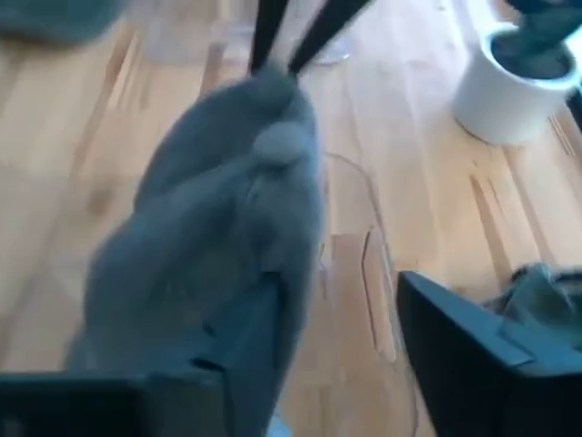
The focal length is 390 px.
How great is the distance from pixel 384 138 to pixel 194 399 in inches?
14.66

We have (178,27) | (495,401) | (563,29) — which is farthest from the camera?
(178,27)

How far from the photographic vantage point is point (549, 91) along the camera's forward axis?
334 mm

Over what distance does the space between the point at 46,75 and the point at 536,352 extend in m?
0.486

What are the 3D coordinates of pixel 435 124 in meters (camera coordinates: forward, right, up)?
(0.403, 0.152, 0.098)

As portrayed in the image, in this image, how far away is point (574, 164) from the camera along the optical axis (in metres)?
0.383

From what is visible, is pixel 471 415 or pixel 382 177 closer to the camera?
pixel 471 415

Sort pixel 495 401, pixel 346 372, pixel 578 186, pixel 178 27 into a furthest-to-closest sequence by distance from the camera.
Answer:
pixel 178 27, pixel 578 186, pixel 346 372, pixel 495 401

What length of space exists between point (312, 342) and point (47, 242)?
221mm

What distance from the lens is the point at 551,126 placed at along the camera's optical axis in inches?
16.14

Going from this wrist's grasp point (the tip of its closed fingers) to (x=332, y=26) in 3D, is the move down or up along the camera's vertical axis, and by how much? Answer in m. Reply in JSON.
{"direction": "up", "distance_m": 0.089}

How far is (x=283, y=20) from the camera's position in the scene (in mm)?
145

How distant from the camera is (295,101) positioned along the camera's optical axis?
5.67 inches

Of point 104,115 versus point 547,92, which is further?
point 104,115

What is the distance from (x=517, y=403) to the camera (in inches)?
2.20

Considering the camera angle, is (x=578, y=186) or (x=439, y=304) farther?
(x=578, y=186)

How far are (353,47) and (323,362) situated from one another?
0.362 metres

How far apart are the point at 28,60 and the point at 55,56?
2.6cm

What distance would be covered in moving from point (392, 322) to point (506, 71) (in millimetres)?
242

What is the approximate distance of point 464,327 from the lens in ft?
0.232

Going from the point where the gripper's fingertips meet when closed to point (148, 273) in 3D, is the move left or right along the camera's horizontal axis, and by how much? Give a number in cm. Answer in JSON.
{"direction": "left", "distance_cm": 6.4}

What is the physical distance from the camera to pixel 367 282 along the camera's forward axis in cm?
30.7

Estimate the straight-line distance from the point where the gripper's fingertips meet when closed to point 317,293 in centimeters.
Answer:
19.7

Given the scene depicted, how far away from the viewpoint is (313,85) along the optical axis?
0.423m

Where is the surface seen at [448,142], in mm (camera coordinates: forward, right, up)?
(390, 159, 77)

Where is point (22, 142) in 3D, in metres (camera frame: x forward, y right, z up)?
(0.364, -0.244, 0.069)

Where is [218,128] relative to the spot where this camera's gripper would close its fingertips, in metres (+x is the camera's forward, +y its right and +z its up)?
(0.047, -0.043, 0.054)
